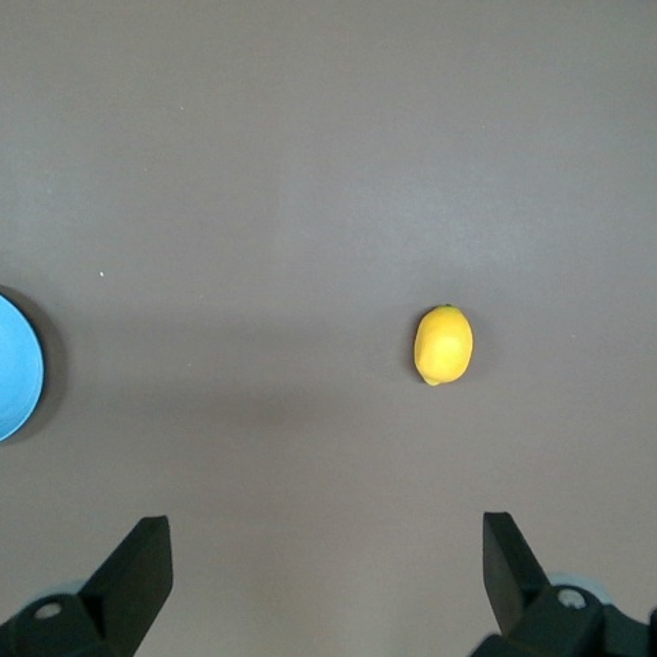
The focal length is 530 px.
In reality, the lemon is 6.3 cm wide.
The lemon lies at roughly 57.4 cm from the camera.
